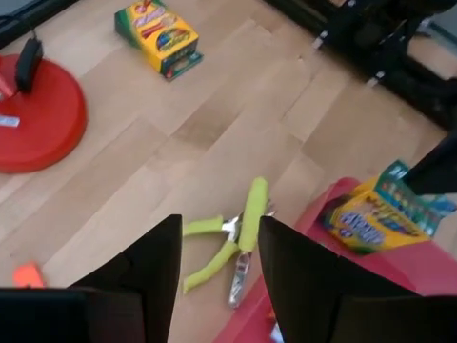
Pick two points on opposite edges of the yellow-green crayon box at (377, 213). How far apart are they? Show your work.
Actual size ~ 7.7 cm
Endpoints: (360, 185), (397, 246)
Apparent size = sqrt((397 - 360)**2 + (246 - 185)**2) = 71 px
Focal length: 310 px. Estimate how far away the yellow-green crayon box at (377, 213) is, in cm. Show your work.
Depth = focal length * actual size / apparent size = 310 * 7.7 / 71 = 33.6 cm
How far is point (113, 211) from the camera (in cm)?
34.5
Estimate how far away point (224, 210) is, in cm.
37.1
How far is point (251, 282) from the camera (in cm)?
34.5
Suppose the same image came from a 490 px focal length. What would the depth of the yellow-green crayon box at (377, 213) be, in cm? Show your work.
Depth = focal length * actual size / apparent size = 490 * 7.7 / 71 = 53.1 cm
